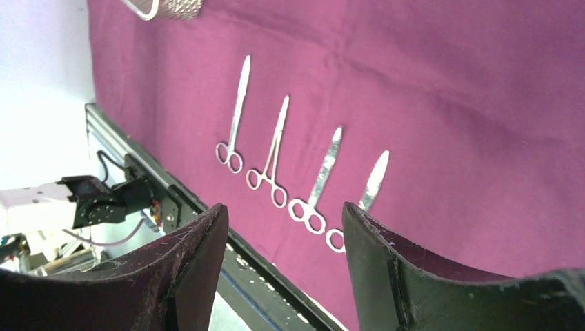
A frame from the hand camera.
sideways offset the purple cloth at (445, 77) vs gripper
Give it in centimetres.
right: 12.3
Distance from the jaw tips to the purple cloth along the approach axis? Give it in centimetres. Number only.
12.0
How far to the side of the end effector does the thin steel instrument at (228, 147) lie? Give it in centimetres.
left: 8.4
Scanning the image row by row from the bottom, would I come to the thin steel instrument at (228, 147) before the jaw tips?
no
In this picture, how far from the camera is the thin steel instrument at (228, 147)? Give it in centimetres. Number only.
41.3
